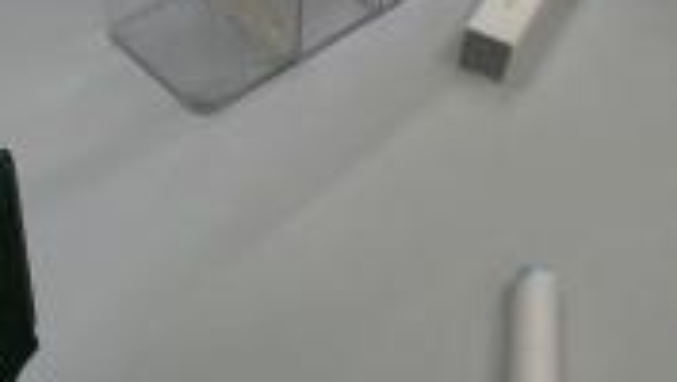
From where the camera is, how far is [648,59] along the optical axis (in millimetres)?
313

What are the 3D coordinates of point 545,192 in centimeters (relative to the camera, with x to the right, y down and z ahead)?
(6.6, 0.1, 26.9)

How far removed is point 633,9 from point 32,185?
9.22 inches

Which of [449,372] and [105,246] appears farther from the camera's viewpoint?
[105,246]

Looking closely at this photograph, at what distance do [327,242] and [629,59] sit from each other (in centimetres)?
14.2

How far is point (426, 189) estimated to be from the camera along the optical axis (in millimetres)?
267

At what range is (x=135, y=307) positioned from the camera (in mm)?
234

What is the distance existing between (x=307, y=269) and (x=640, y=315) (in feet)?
0.320

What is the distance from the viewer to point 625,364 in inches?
9.06

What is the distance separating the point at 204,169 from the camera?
0.267 meters

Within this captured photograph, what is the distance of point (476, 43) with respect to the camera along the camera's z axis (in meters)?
0.293

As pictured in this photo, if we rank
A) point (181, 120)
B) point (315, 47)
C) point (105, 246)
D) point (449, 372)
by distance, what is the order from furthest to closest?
1. point (315, 47)
2. point (181, 120)
3. point (105, 246)
4. point (449, 372)

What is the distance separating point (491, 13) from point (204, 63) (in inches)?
3.97

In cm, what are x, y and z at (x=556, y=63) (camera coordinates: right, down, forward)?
(8.0, -4.7, 30.9)

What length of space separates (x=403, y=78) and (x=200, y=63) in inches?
2.89

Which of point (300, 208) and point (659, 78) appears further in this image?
point (659, 78)

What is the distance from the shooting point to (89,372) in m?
0.220

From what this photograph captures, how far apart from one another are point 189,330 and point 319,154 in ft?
0.249

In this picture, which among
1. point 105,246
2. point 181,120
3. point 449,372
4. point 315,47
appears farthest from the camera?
point 315,47

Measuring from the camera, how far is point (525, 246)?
25.5 cm

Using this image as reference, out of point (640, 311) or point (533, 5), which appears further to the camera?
point (533, 5)

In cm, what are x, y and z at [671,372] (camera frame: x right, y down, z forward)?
(9.2, 5.0, 22.9)

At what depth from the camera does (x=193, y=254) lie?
0.807 feet
